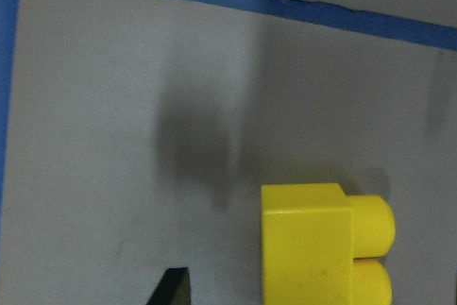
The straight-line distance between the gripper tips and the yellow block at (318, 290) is 2.8 centimeters.
